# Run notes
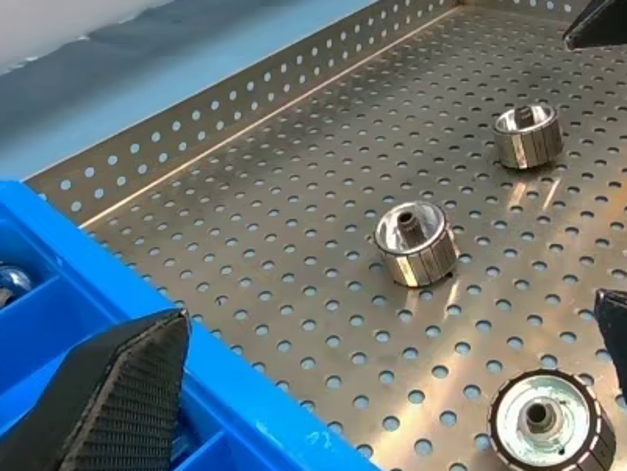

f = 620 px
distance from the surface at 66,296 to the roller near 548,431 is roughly 7.6 inches
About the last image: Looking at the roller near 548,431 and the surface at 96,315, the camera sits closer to the roller near 548,431.
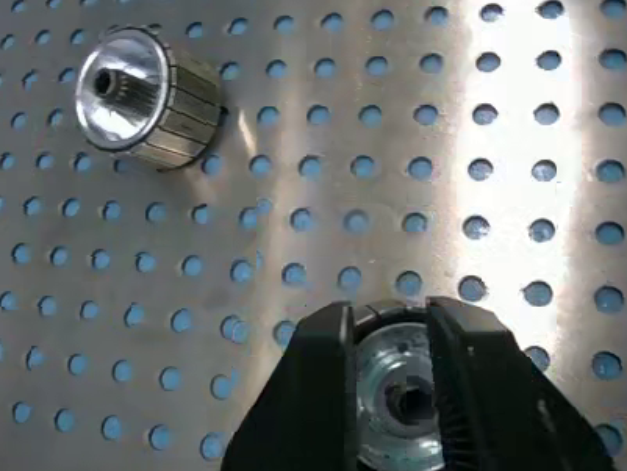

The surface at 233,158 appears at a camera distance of 7.2 inches.
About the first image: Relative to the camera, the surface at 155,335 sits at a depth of 3.5 inches.
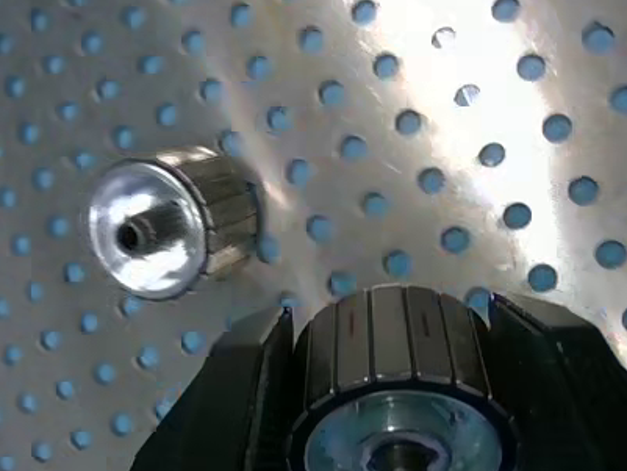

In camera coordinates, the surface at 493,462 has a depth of 3.7 inches.
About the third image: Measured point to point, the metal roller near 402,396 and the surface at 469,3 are 3.9 inches apart.
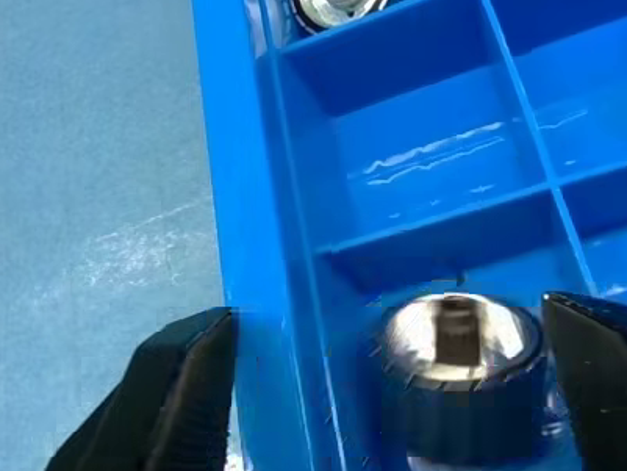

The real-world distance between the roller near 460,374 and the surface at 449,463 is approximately 0.7 inches.
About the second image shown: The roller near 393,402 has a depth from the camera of 5.2 inches.
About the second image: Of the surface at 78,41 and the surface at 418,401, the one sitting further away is the surface at 78,41.
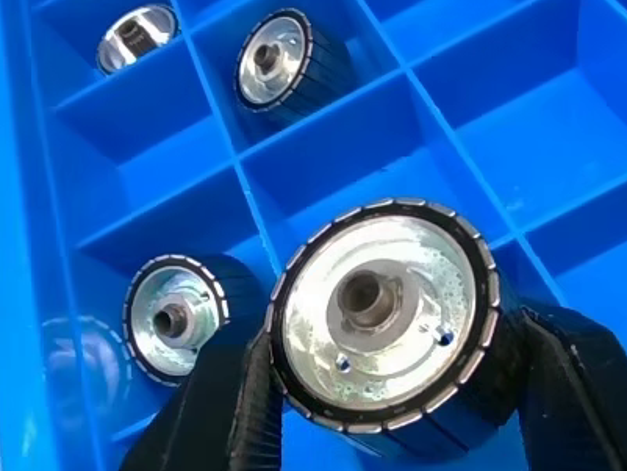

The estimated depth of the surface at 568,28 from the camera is 6.4 inches.
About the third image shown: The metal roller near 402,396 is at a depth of 3.4 inches.
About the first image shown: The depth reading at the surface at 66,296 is 10.3 inches.
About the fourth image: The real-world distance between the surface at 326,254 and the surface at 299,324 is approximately 0.8 inches.
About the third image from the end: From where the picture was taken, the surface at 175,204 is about 5.8 inches away.
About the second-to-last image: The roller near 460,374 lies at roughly 4.1 inches from the camera.
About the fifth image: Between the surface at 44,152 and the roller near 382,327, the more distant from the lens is the surface at 44,152.
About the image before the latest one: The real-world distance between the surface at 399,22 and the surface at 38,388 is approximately 6.0 inches.
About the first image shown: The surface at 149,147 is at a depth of 15.0 inches.
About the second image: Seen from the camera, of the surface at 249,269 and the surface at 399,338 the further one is the surface at 249,269.
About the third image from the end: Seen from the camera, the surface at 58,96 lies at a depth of 7.3 inches.
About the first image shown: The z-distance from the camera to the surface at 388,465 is 8.5 inches.
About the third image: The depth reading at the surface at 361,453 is 3.6 inches.
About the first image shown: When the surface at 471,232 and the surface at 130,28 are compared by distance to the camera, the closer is the surface at 471,232.
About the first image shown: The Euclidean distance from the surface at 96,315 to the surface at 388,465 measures 4.8 inches.
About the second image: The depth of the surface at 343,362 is 3.1 inches.
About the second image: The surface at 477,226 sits 6.2 inches from the camera.
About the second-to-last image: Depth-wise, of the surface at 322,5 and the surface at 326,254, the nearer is the surface at 326,254.
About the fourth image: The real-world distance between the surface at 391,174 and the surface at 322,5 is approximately 1.8 inches.
